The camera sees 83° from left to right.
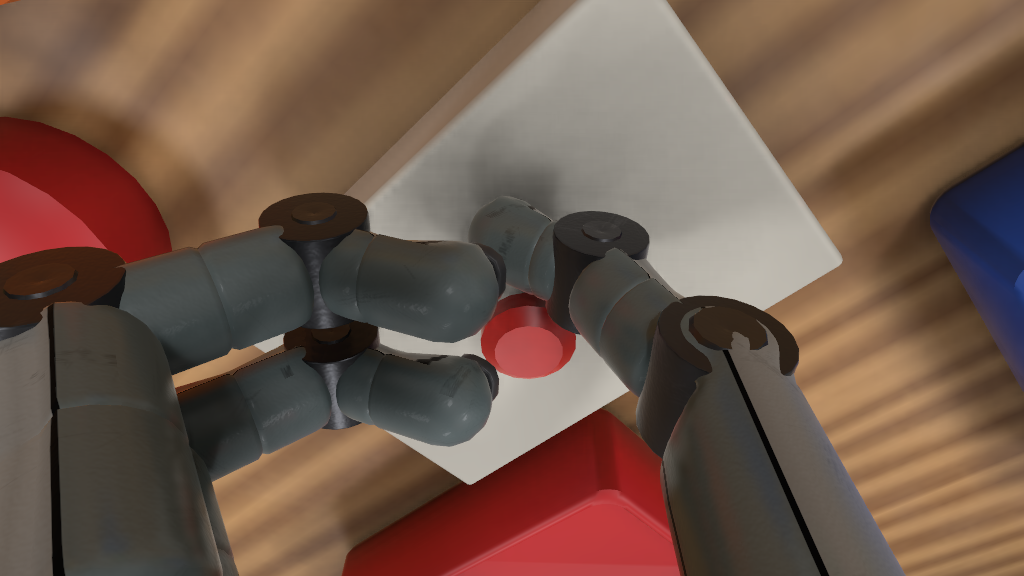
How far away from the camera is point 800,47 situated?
16.1 centimetres

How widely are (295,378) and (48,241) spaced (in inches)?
4.52

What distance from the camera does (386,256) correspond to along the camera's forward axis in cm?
8.2

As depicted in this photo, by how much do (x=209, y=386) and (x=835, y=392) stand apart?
237 mm

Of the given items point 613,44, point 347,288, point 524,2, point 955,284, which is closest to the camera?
point 347,288

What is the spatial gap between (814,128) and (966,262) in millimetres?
64

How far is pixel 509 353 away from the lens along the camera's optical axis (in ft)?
0.426

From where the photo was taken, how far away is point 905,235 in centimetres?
19.6

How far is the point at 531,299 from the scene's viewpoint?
128mm

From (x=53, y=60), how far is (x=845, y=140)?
23.3cm

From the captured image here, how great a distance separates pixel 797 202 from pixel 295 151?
14.2 centimetres

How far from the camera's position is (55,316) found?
6.3cm

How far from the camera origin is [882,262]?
0.664ft

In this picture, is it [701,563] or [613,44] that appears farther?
[613,44]

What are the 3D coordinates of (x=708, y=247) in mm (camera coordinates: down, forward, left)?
(-10, 137, -47)

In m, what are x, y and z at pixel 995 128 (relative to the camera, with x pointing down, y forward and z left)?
(-0.048, 0.175, -0.147)

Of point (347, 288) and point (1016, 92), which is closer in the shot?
point (347, 288)

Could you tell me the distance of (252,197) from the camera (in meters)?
0.187

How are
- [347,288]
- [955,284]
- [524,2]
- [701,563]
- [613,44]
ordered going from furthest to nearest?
[955,284] → [524,2] → [613,44] → [347,288] → [701,563]

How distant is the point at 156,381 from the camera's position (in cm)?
6.2

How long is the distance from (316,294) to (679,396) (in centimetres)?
5.5

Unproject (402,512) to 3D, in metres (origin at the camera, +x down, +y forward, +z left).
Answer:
(0.111, 0.285, 0.054)

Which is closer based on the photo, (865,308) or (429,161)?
(429,161)
